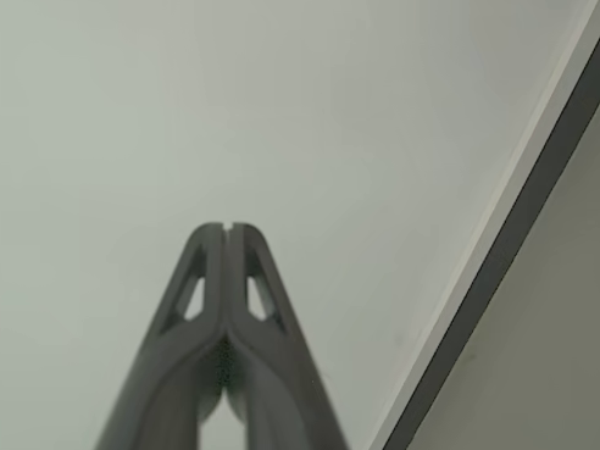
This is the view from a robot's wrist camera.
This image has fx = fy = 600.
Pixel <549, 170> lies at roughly 30 inches from the camera.
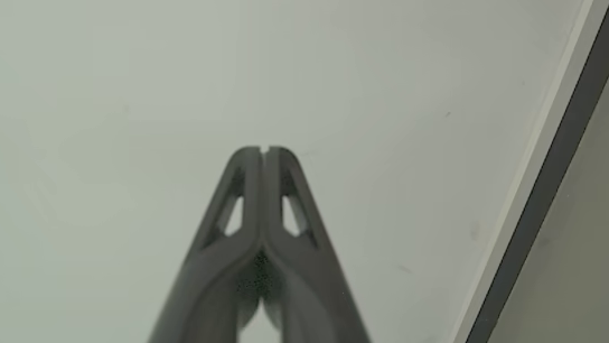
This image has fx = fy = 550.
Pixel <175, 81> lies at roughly 26 inches from the camera.
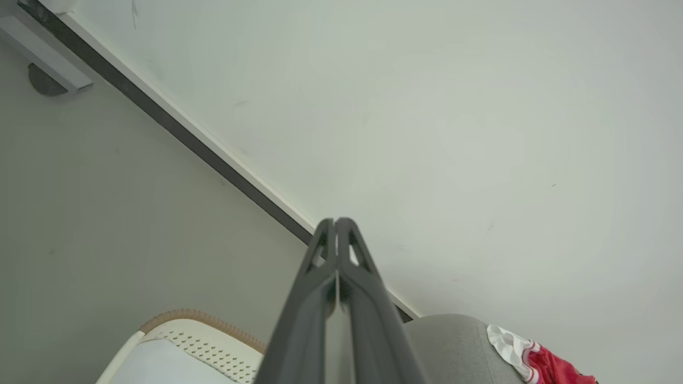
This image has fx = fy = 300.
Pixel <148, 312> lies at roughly 18 inches from the camera.
